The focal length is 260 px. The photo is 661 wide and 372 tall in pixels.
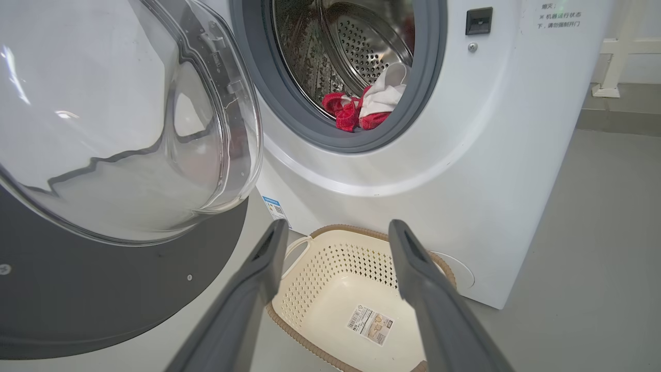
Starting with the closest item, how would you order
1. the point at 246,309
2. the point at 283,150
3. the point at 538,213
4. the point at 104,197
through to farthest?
the point at 246,309 < the point at 104,197 < the point at 538,213 < the point at 283,150

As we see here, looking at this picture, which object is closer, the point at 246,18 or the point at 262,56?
the point at 246,18

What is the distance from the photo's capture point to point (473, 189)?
1.090ft

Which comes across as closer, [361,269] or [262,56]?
[262,56]

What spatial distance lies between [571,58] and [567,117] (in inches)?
2.07

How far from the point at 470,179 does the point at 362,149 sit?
0.554 ft

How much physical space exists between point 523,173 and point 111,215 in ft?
1.378

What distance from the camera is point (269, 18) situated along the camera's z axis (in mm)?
441

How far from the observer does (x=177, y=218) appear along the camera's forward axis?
0.263 metres

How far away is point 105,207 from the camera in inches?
8.24

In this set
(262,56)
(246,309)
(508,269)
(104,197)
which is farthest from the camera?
(262,56)

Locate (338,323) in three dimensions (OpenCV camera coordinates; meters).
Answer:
(0.016, 0.246, 0.535)

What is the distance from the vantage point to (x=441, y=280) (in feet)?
0.242

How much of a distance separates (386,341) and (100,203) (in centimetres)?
48.6

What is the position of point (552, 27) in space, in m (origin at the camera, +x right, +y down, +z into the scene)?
(0.182, -0.149, 0.196)

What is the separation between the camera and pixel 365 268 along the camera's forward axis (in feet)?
1.913

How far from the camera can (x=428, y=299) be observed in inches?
2.74

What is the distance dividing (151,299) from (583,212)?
88.6cm

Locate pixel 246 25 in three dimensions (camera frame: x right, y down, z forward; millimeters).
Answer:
(-137, -295, 400)

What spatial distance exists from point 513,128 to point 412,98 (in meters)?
0.119

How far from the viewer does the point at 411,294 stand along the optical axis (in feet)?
0.264

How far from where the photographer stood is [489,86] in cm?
26.0

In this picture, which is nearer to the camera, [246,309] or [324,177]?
[246,309]
